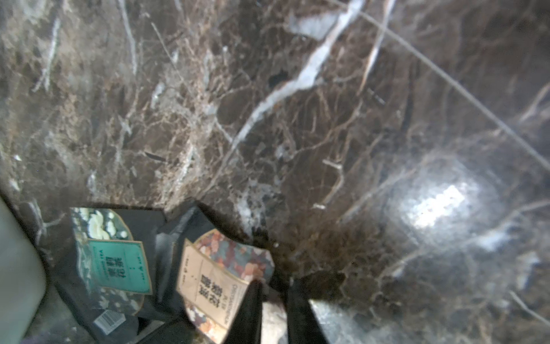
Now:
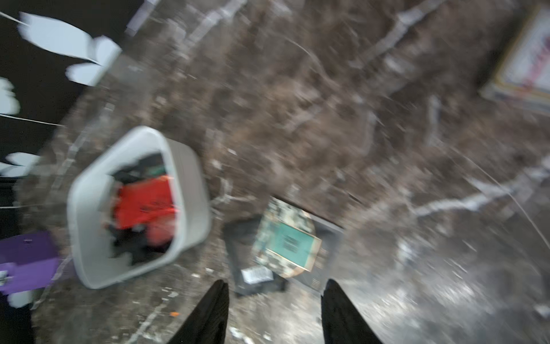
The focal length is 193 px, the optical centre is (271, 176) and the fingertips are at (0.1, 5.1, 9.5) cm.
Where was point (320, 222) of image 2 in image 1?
[132, 217]
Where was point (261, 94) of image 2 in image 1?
out of view
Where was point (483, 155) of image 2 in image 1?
out of view
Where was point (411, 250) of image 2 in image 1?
[251, 209]
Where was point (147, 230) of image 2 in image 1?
out of view
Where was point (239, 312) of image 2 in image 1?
out of view
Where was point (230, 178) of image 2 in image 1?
[33, 198]
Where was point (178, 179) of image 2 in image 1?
out of view
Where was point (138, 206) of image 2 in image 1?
out of view
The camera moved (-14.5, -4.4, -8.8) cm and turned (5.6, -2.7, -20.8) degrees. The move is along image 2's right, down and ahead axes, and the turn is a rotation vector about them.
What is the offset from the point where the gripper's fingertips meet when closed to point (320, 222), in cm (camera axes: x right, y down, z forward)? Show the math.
Same point in image 1: (132, 217)
Lens distortion: small
With the camera's turn undone = (132, 217) rotated by (-5.6, 2.7, 20.8) degrees = (135, 185)
Shift in x = 135 - 320 = -185 px
Pixels from centre = 135 - 271 = -136 px
Depth = (focal length · move right - pixels from centre · move ahead) / shift = (193 · (-14.5) - (-136) · (-8.8)) / (-185) = (-2798.5 - 1196.8) / (-185) = -3995.3 / (-185) = 21.6 cm
Right of the camera ≈ 5.4 cm
Down from the camera ≈ 4.8 cm
From the fingertips = (right, down, depth) - fingertips = (5.4, 4.8, 21.6) - (0.1, 5.1, 9.5) = (5.3, -0.3, 12.1) cm
Between the fingers? no
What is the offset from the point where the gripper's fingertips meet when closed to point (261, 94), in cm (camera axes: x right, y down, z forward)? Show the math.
Same point in image 1: out of view, so can't triangulate
Depth by eye ≈ 25.8 cm
Right of the camera ≈ -1.3 cm
Down from the camera ≈ -10.3 cm
From the fingertips = (right, down, depth) - fingertips = (-1.3, -10.3, 25.8) - (0.1, 5.1, 9.5) = (-1.4, -15.4, 16.3) cm
Between the fingers? no
